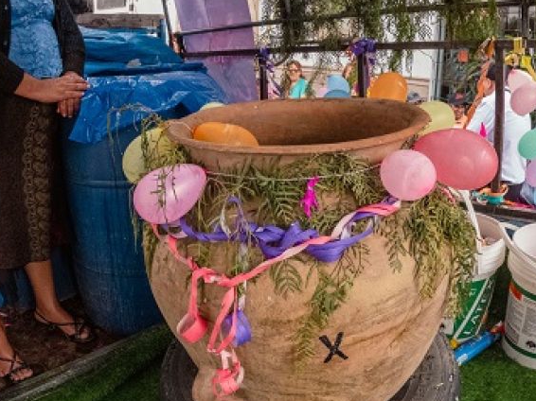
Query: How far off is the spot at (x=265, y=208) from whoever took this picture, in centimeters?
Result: 145.7 centimeters
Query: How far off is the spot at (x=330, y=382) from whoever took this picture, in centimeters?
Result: 152.2 centimeters
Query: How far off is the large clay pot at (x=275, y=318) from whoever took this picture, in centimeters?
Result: 145.6 centimeters
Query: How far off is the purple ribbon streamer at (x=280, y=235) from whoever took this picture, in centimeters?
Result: 142.5 centimeters
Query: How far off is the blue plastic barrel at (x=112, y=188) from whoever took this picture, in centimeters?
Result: 216.6 centimeters
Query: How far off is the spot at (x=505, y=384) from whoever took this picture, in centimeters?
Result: 206.8 centimeters
